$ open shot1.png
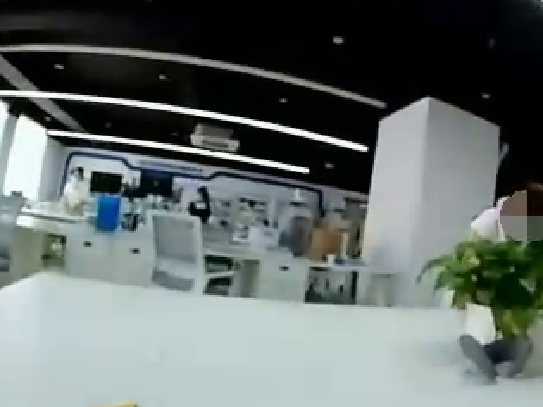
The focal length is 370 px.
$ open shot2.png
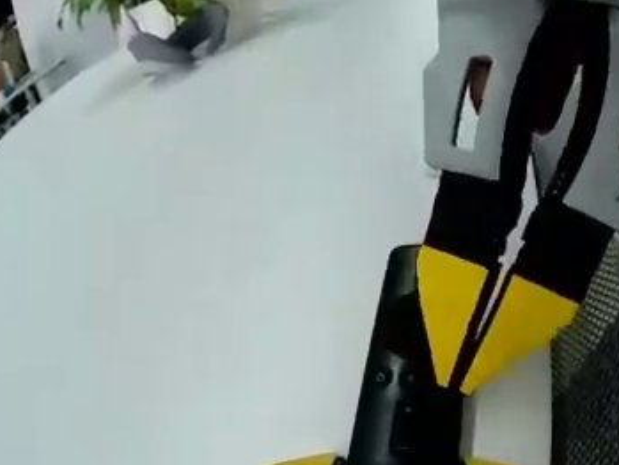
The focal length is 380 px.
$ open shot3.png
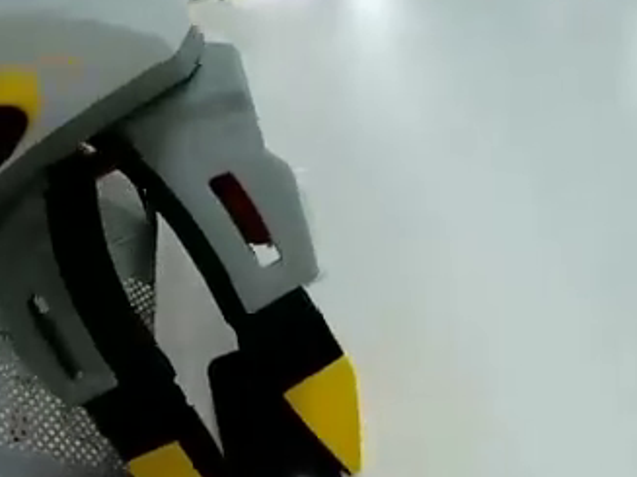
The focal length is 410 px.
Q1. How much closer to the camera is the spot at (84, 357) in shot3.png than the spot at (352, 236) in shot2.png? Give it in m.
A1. 0.102 m

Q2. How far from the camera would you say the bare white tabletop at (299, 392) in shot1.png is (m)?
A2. 0.508 m

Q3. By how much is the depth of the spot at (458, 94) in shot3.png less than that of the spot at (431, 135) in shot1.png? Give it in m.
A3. 2.835 m

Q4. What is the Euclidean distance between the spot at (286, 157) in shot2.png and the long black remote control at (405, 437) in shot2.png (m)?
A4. 0.210 m

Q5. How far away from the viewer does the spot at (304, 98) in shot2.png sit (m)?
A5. 0.348 m

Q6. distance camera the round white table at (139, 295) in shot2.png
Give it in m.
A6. 0.206 m

